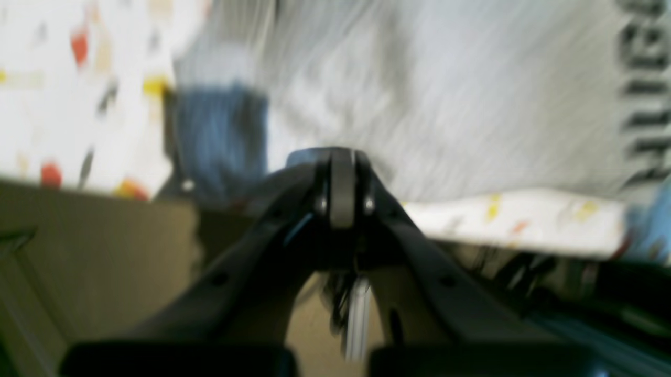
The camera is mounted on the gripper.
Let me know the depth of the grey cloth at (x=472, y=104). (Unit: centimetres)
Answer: 14.4
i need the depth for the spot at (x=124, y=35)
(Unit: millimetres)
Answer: 126
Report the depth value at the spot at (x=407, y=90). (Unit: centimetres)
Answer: 14.1
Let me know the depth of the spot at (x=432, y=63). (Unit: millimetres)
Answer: 141
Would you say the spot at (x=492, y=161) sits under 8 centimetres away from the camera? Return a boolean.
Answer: false
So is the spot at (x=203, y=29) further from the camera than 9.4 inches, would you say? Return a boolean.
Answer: false
